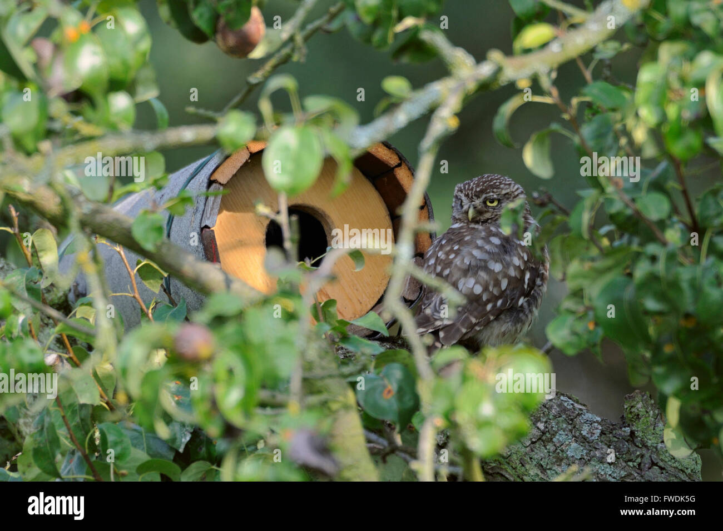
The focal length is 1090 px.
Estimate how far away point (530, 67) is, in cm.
75.6
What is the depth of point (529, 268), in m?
1.323
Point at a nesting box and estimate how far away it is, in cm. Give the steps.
Position in the image: (257, 231)
Edge pixels: (100, 245), (433, 214)
Span in the image = √((433 − 100)² + (245 − 214)²) = 334 px
Physical span ≈ 37.0 cm
Depth = focal length × physical span / span in the image = 1090 × 37.0 / 334 = 120.7 cm
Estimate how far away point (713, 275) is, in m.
0.734
